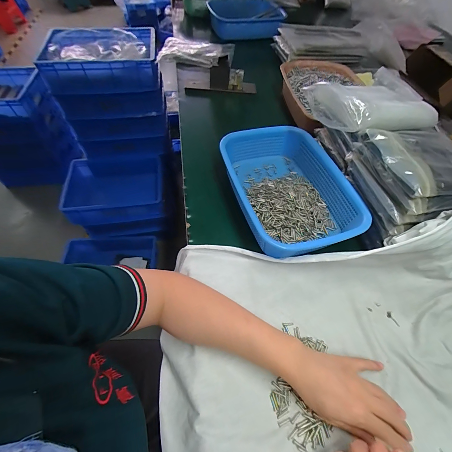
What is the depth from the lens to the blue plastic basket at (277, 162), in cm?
47.2
